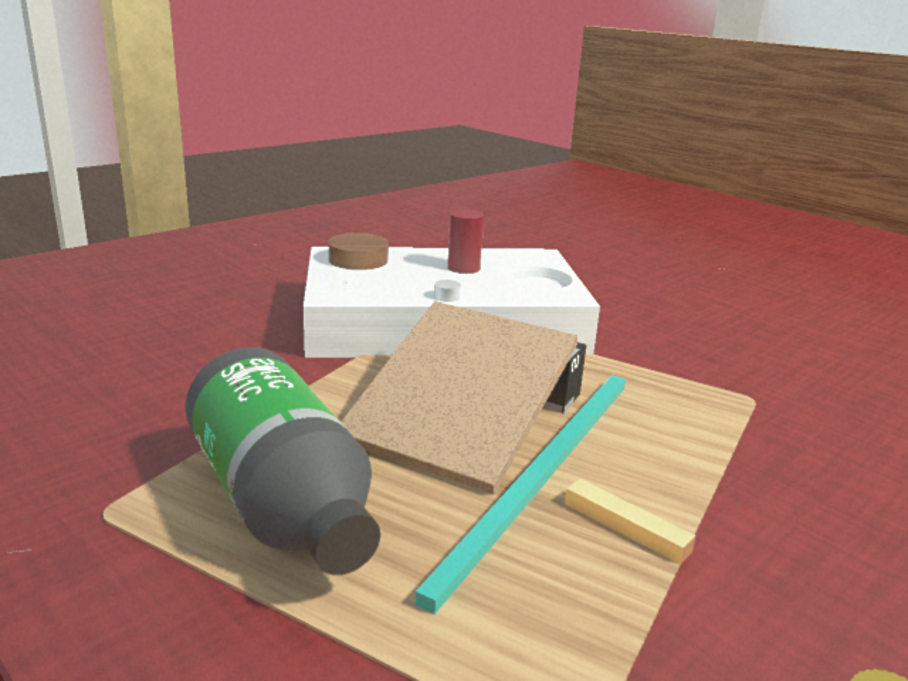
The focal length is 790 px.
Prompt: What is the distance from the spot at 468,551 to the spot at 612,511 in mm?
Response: 80

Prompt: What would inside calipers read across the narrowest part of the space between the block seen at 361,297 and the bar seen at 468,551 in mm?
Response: 52

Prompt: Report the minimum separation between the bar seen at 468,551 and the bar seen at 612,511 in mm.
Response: 16

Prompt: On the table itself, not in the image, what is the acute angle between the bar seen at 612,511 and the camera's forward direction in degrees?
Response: 50

